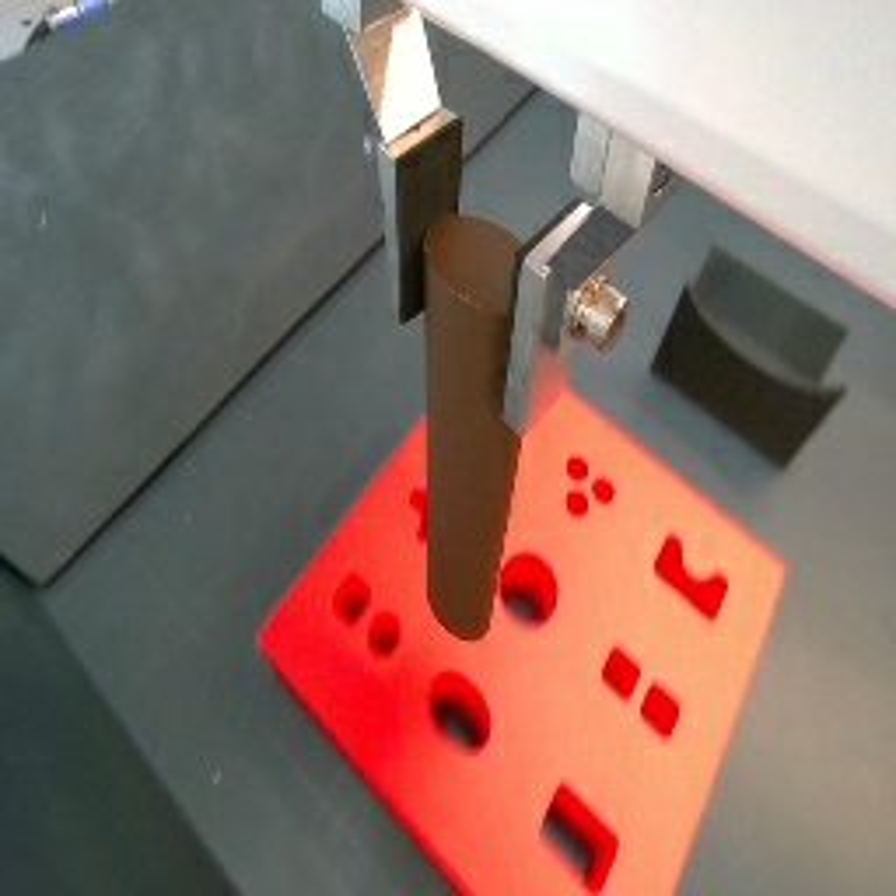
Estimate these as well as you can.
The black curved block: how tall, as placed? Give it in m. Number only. 0.062
